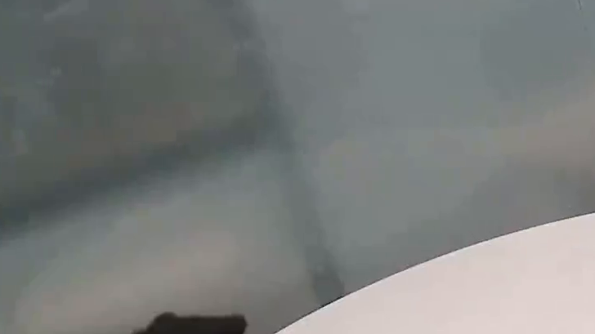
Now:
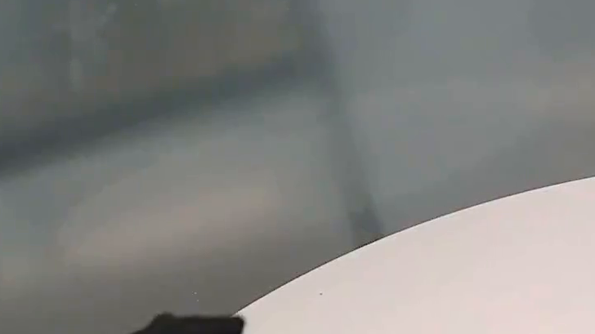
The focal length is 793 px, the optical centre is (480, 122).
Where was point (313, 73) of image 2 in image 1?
[269, 132]
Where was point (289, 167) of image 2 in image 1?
[248, 227]
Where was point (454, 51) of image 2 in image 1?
[408, 102]
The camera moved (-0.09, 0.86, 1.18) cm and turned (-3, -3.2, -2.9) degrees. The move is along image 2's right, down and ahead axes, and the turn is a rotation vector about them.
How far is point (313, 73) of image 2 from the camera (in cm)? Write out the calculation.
In image 1: (269, 132)
Lens distortion: small
Without the rotation = (269, 132) rotated by (3, 3.2, 2.9) degrees = (316, 81)
Parallax in y = 81 − 73 = 8 px, too small to triangulate
Estimated depth ≈ 96.8 cm
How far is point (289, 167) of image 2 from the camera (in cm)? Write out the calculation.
In image 1: (248, 227)
Lens distortion: small
Without the rotation = (248, 227) rotated by (3, 3.2, 2.9) degrees = (293, 173)
Parallax in y = 173 − 167 = 6 px, too small to triangulate
Estimated depth ≈ 97.7 cm
